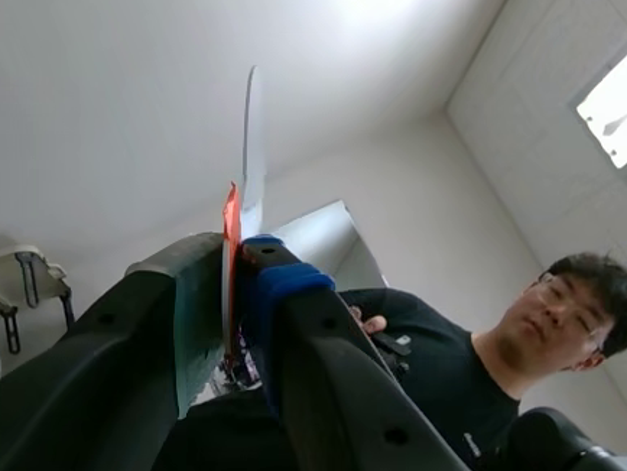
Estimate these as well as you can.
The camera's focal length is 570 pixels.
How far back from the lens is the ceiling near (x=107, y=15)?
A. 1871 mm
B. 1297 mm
B. 1297 mm
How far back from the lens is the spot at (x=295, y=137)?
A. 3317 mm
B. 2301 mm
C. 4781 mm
B. 2301 mm
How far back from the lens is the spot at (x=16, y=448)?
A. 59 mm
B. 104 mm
A. 59 mm
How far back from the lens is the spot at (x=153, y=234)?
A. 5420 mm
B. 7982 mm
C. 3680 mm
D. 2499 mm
D. 2499 mm
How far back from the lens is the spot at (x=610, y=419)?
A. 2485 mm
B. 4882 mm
A. 2485 mm
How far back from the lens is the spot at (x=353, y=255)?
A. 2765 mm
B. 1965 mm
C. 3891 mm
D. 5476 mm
A. 2765 mm
